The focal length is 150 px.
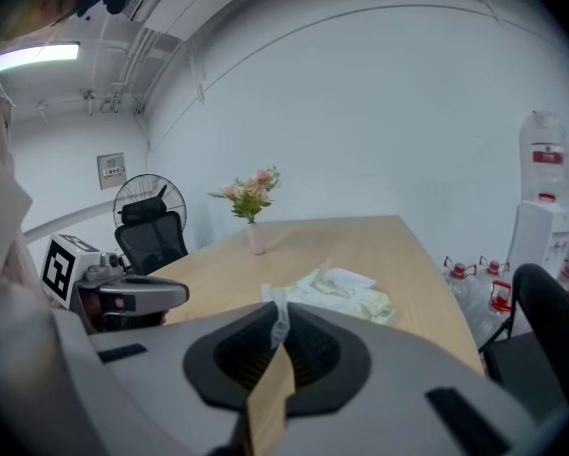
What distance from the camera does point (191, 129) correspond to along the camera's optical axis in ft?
4.225

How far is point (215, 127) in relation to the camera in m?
1.129

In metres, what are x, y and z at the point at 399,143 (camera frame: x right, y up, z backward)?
(0.585, 0.434, -0.597)

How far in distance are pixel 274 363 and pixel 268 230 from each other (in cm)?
73.4

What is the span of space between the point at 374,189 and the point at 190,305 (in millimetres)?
934

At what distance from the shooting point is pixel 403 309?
20.6cm

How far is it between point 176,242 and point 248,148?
3.003 ft

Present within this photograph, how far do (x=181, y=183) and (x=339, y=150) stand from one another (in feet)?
6.071

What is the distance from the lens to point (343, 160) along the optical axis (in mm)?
769

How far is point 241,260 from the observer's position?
0.546m

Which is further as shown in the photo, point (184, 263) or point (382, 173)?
point (382, 173)

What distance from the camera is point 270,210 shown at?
1125 mm

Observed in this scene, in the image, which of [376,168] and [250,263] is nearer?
[250,263]

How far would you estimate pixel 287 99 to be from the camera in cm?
79.1

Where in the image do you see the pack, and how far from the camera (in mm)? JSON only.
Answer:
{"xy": [347, 295], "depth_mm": 203}

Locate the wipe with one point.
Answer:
(282, 321)

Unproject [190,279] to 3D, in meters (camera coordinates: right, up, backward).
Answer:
(-0.327, -0.177, -0.460)

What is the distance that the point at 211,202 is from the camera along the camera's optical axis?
1.459 meters

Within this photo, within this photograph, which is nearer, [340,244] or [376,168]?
[340,244]

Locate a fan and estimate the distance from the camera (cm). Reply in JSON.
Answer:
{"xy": [160, 192], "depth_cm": 117.4}
